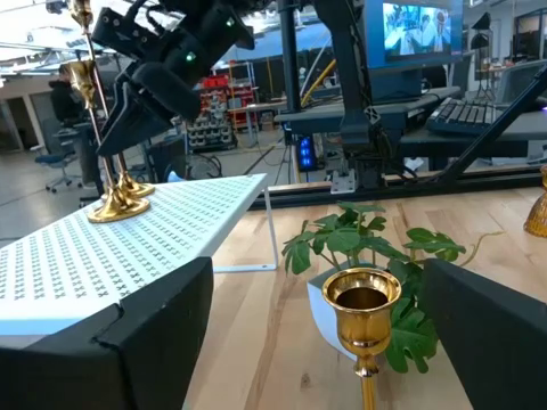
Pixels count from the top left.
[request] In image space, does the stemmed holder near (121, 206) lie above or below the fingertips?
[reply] above
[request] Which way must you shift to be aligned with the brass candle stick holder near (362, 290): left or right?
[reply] right
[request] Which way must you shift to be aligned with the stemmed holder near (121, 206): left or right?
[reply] left
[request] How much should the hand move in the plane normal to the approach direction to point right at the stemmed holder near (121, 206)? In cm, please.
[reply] 20.2 centimetres left, 8.7 centimetres down
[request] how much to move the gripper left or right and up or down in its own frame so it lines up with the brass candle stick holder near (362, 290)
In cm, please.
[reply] 2.3 centimetres right, 3.3 centimetres down
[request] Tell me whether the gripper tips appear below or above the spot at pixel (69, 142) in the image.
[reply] below
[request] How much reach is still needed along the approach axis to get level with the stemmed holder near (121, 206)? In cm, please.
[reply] 30.3 centimetres
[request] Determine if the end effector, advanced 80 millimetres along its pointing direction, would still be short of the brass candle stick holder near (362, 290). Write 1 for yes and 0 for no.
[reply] 0
